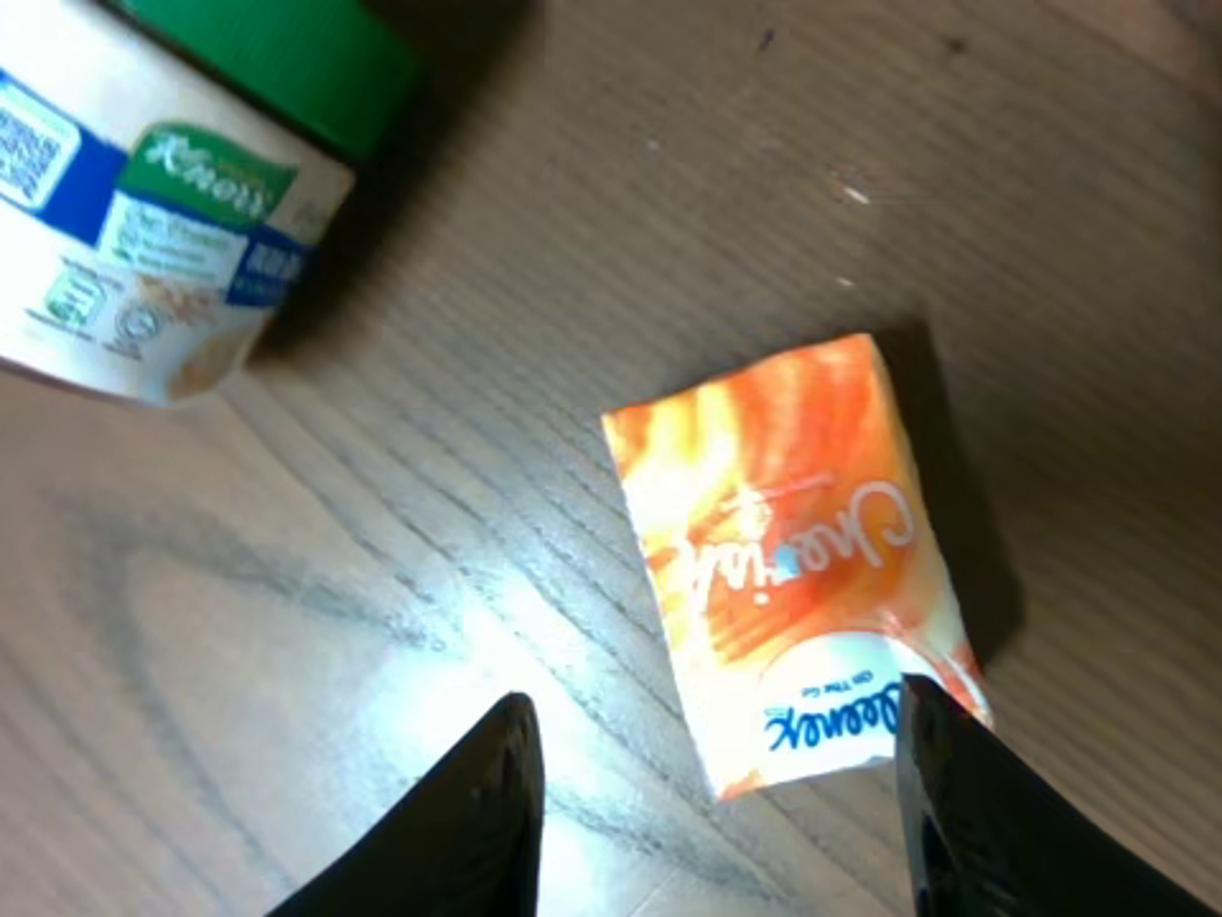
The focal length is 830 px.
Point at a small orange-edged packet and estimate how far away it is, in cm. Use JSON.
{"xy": [767, 469], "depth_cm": 14.1}
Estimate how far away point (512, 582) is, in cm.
18.2
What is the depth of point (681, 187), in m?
0.174
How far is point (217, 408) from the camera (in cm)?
19.3
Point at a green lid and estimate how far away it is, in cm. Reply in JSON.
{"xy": [304, 52], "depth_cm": 13.9}
